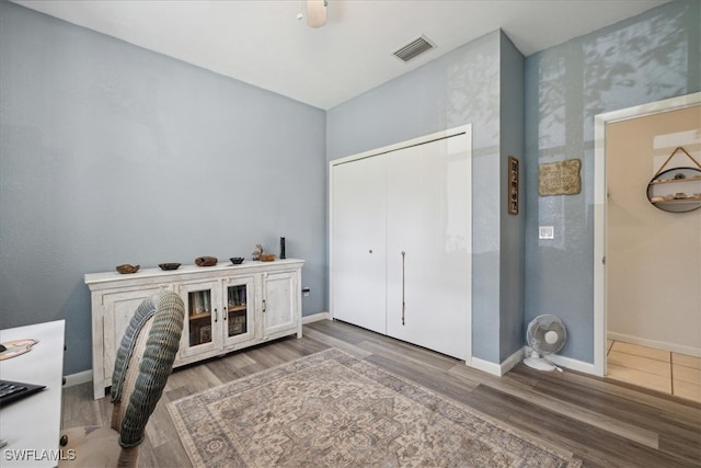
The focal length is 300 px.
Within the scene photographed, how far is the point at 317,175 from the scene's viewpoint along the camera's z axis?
394 cm

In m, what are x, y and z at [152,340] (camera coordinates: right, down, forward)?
(-0.55, 0.29, 0.83)

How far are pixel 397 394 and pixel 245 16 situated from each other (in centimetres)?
301

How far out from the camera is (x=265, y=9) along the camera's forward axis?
2.18m

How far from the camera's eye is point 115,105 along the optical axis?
2.49 m

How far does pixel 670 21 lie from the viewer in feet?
6.92

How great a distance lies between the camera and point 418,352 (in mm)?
2916

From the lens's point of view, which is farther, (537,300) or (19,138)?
(537,300)

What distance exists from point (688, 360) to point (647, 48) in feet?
8.83

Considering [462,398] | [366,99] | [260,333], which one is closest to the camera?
[462,398]

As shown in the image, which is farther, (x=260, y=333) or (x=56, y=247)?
(x=260, y=333)

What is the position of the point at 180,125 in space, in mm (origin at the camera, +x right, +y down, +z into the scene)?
(-1601, -1019, 2814)

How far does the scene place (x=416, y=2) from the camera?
214 centimetres

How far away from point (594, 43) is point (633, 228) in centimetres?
193

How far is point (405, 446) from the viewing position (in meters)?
1.65

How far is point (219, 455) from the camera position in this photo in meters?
1.58

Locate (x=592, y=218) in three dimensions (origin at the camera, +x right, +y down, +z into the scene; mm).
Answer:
(1962, -125, 2432)

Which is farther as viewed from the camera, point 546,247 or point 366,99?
point 366,99

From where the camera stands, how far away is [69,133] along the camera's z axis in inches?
90.7

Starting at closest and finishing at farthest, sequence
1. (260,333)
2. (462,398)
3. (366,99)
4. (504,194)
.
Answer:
(462,398)
(504,194)
(260,333)
(366,99)

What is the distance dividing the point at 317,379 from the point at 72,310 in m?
1.96

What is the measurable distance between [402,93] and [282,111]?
142cm

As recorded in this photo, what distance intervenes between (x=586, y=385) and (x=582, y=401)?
0.30m
